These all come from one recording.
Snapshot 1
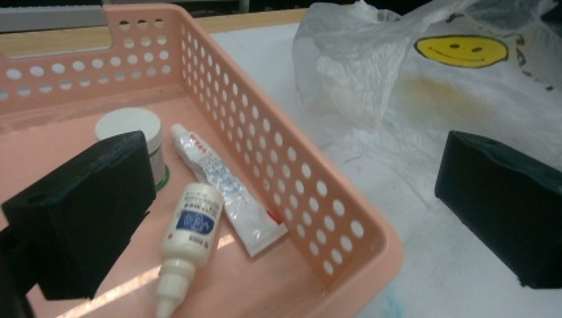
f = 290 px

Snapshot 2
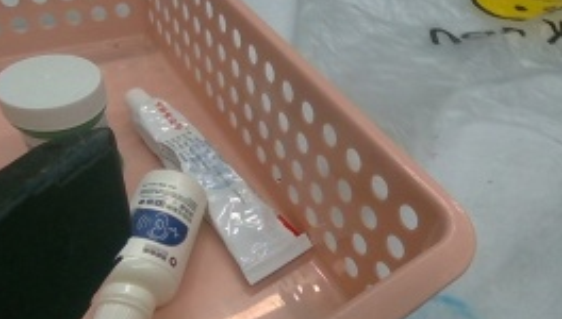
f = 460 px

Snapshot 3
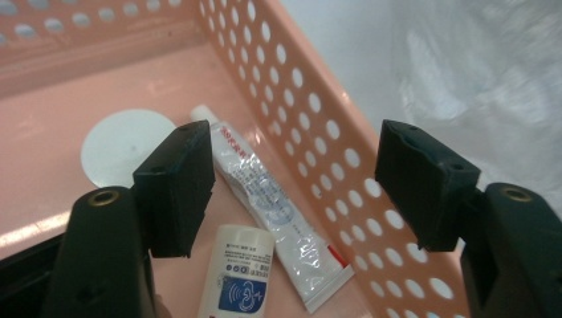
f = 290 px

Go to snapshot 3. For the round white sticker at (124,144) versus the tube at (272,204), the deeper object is the tube.
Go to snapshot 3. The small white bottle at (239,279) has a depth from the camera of 12.9 centimeters.
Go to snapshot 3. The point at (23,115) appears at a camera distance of 16.8 centimeters.
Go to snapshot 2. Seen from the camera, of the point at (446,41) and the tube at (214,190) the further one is the point at (446,41).
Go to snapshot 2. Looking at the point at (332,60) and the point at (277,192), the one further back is the point at (332,60).
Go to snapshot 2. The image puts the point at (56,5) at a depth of 29.6 centimeters.
